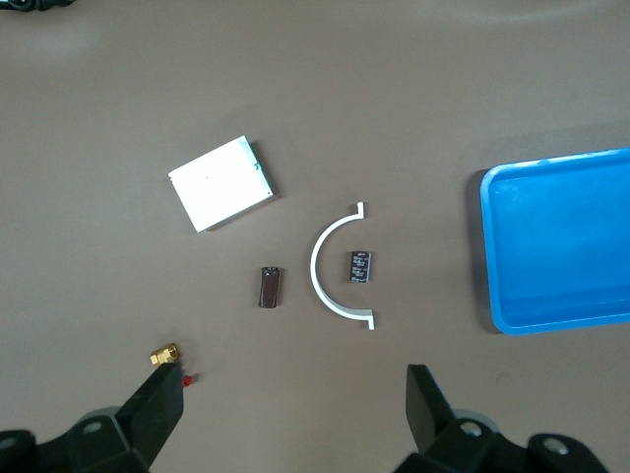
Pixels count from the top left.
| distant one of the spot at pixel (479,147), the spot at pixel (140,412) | The spot at pixel (479,147). |
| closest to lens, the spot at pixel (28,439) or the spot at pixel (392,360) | The spot at pixel (28,439). |
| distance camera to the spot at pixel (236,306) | 0.626 m. |
